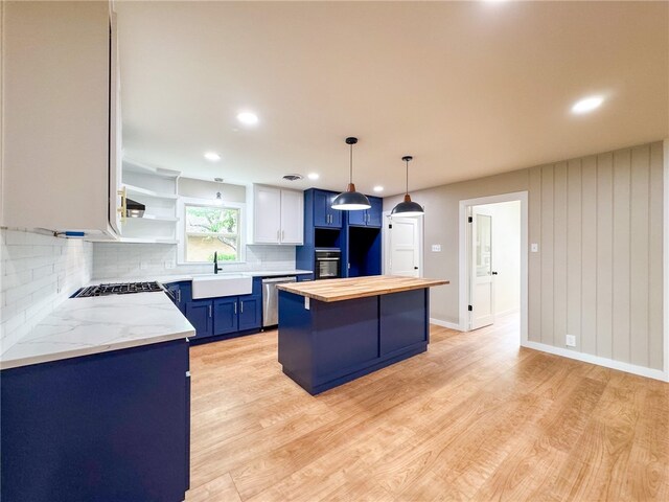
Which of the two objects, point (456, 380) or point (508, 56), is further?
point (456, 380)

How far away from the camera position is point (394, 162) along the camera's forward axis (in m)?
3.46

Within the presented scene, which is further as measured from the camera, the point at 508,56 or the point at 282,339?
the point at 282,339

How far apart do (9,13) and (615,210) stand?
15.7 ft

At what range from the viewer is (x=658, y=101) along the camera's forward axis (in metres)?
2.02

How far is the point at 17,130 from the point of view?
3.43 ft

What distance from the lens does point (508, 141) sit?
280cm

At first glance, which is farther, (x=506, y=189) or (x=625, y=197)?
(x=506, y=189)

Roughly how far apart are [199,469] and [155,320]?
0.95 metres

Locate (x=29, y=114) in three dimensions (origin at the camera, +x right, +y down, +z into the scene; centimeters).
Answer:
(-118, -53, 106)

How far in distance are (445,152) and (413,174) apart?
0.92 metres

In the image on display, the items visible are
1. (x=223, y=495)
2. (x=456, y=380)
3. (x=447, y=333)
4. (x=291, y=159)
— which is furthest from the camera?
(x=447, y=333)

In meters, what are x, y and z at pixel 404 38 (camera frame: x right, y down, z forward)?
(0.36, -1.11, 1.43)

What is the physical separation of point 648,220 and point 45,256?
16.9 feet

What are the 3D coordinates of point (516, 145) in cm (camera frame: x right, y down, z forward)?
(194, -112, 291)

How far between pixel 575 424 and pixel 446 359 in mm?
1307

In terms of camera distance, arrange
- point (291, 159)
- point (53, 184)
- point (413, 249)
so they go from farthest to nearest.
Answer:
point (413, 249) → point (291, 159) → point (53, 184)

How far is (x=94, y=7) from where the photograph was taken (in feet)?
3.65

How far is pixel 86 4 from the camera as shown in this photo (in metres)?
1.10

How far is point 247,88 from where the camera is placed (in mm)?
1885

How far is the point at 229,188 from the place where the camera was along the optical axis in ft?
15.4

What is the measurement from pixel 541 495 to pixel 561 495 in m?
0.11

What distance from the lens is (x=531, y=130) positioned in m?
2.51
